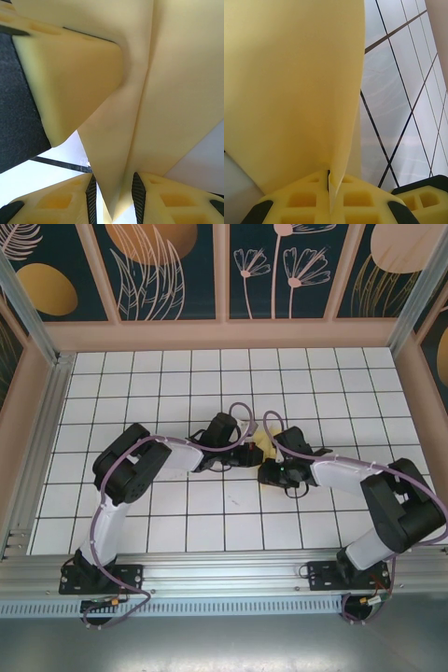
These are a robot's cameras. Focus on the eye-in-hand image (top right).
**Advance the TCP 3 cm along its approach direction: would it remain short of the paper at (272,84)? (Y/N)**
N

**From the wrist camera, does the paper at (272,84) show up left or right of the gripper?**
left

